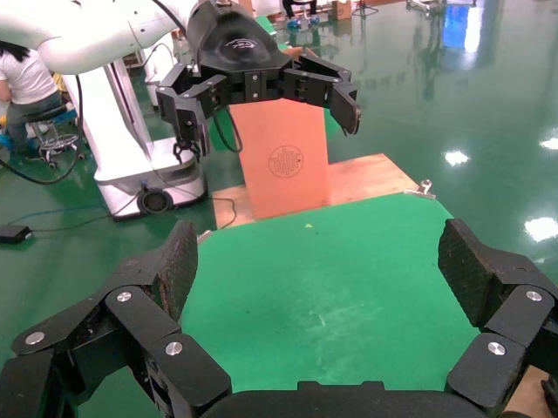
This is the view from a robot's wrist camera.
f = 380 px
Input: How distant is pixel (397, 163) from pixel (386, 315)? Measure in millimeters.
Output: 574 mm
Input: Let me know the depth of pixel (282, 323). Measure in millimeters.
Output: 634 mm
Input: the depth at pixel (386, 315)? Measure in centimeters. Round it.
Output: 62 cm
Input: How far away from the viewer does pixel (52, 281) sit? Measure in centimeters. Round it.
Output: 91 cm
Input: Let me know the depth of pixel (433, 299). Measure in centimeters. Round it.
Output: 64 cm
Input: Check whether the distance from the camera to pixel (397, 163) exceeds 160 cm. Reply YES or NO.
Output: NO
